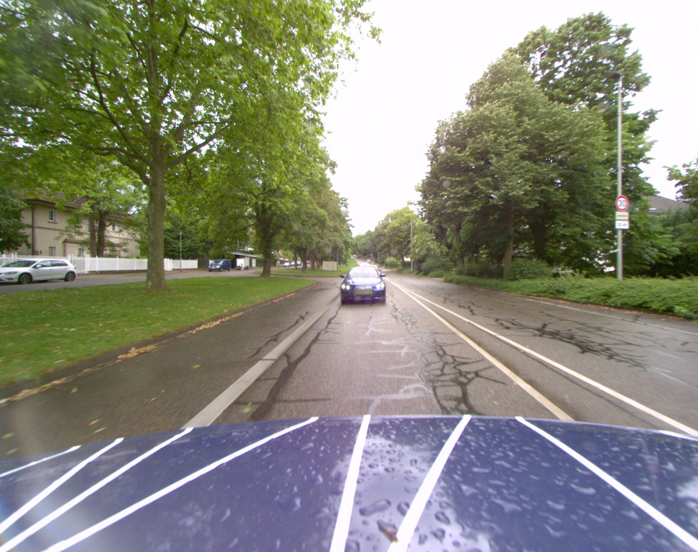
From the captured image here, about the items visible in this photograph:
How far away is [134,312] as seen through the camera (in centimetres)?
939

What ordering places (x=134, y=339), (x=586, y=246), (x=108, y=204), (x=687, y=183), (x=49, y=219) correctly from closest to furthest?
(x=134, y=339) < (x=687, y=183) < (x=586, y=246) < (x=108, y=204) < (x=49, y=219)

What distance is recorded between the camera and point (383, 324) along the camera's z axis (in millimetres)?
8148

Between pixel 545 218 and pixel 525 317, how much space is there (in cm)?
1728

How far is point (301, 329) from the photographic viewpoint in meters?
8.00

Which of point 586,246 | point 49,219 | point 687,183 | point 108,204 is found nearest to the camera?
point 687,183

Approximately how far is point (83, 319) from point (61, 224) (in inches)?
1348

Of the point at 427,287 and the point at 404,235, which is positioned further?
the point at 404,235

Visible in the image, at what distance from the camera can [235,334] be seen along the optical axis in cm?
783

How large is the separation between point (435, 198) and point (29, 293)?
20.3m

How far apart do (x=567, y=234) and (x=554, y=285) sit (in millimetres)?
4156

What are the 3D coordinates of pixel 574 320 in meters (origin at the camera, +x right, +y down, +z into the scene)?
(6.73, 1.33, 8.42)

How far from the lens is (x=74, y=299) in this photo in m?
10.8

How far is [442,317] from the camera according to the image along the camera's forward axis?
8.80 meters

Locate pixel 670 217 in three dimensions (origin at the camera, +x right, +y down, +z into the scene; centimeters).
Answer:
(2644, -476, 2240)

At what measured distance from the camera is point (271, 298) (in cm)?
1422

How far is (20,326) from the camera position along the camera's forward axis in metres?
7.35

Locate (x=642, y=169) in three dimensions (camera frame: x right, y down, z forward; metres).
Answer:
(17.83, -6.43, 16.59)

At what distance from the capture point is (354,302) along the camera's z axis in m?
11.6

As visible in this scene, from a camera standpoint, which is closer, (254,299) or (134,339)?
(134,339)

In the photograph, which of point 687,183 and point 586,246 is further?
point 586,246

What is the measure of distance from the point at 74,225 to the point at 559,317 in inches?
1533

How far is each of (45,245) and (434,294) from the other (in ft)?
125
